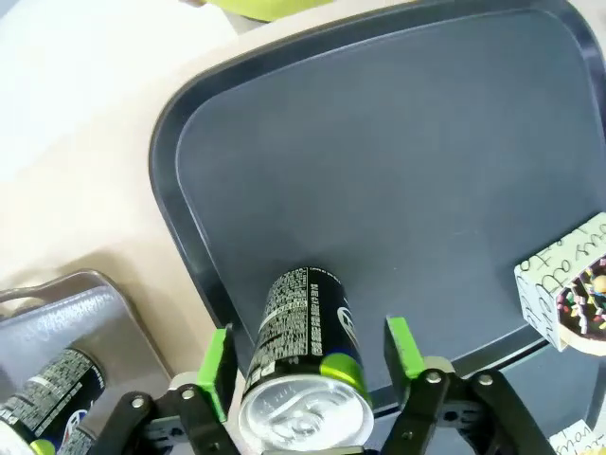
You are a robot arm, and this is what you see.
1. Which is closest to the camera between the point at (11, 318) and the point at (419, 27)?
Closer: the point at (419, 27)
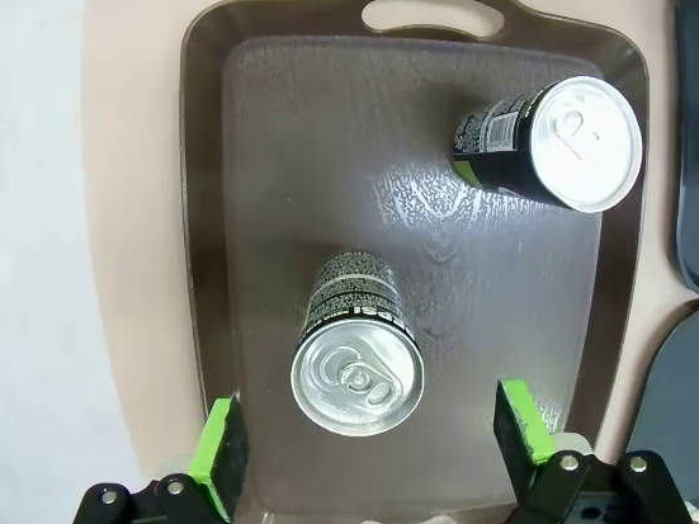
2. Which is closest to the camera between the point at (61, 154) and the point at (490, 114)?
Closer: the point at (490, 114)
